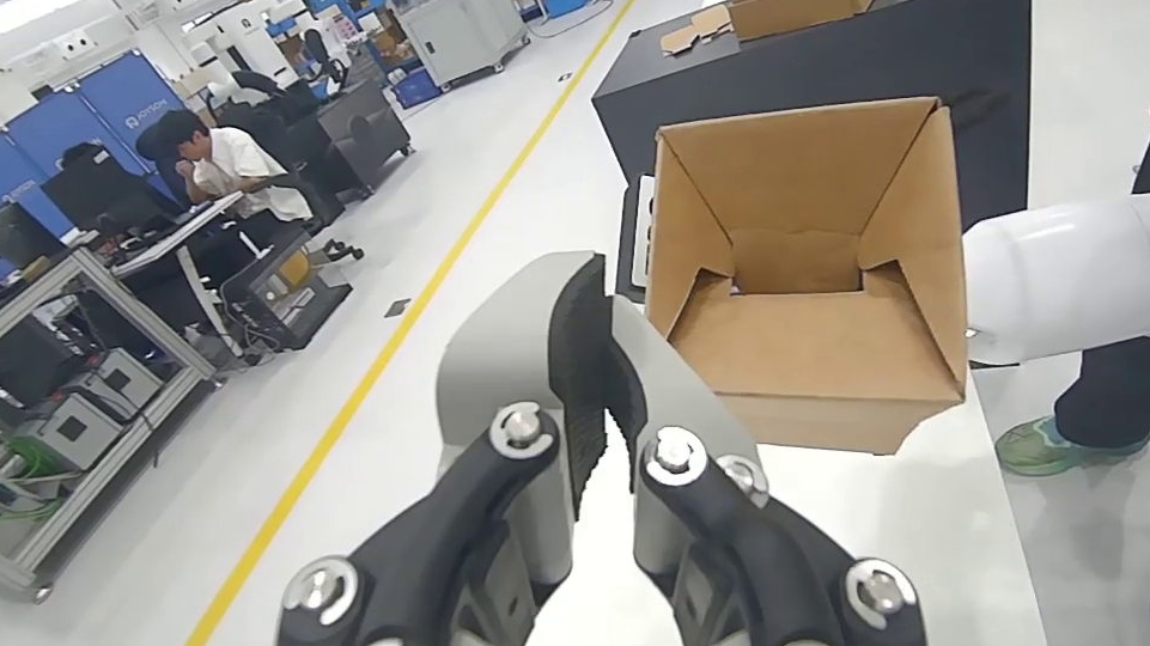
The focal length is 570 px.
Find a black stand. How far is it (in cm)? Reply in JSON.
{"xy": [817, 60], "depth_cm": 94.0}
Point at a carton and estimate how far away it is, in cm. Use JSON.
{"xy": [807, 264], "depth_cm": 17.3}
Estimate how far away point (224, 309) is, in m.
2.824
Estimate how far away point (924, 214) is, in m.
0.143
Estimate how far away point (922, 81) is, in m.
0.914
